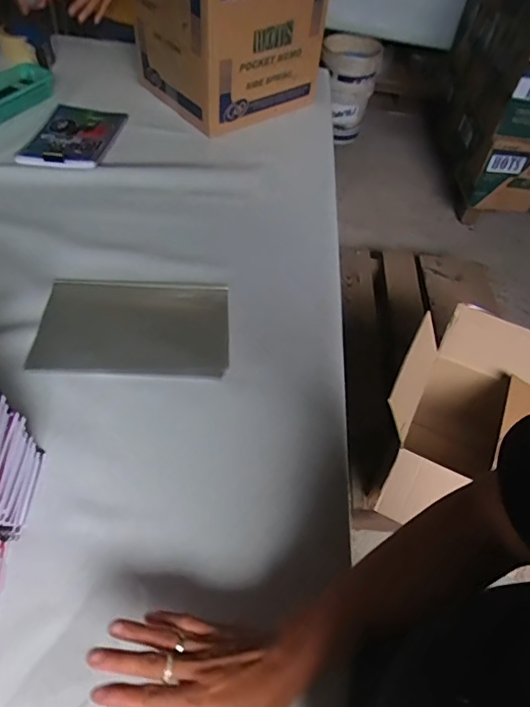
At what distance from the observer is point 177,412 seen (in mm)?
592

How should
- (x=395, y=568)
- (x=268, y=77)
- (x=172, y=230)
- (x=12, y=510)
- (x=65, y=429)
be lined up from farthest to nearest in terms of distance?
1. (x=268, y=77)
2. (x=172, y=230)
3. (x=65, y=429)
4. (x=12, y=510)
5. (x=395, y=568)

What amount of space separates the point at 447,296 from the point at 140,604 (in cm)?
151.0

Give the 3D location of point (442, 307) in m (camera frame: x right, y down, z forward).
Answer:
(0.619, -0.161, 1.655)

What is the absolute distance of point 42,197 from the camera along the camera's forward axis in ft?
2.66

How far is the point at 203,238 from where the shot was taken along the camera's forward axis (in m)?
0.74

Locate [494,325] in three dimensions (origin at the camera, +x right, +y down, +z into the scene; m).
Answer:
(0.528, -0.065, 1.094)

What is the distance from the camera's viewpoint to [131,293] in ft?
2.32

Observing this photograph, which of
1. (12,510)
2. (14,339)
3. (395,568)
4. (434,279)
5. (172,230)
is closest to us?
(395,568)

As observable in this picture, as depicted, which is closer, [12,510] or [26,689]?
[26,689]

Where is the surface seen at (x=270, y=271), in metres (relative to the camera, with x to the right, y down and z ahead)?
(0.008, -0.126, 0.724)

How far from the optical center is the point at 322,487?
0.54 m

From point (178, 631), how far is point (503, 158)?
6.714 ft

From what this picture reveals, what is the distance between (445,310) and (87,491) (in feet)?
4.66

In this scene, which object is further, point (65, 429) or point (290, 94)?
point (290, 94)

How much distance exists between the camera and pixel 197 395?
0.61 meters

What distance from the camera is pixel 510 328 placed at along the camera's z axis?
1.09m

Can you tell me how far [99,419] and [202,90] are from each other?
0.71 metres

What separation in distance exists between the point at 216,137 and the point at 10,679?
926 mm

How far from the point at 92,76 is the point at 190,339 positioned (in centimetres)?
79.3

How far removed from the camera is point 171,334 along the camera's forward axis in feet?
2.18

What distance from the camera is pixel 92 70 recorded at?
108.6cm

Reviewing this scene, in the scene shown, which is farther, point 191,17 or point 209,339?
point 191,17
